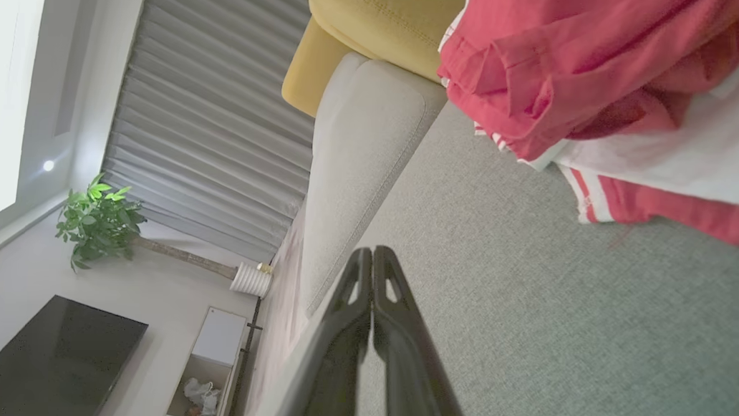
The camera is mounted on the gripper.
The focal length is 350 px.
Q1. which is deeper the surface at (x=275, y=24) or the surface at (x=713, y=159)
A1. Farther: the surface at (x=275, y=24)

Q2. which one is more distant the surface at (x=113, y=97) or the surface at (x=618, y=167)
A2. The surface at (x=113, y=97) lies farther out.

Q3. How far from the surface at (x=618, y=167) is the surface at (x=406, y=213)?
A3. approx 0.7 feet

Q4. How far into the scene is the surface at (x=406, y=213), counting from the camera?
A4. Somewhere near 1.2 feet.

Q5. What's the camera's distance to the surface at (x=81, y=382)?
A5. Looks like 7.2 feet.

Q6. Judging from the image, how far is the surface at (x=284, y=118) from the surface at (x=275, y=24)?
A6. ~2.8 feet

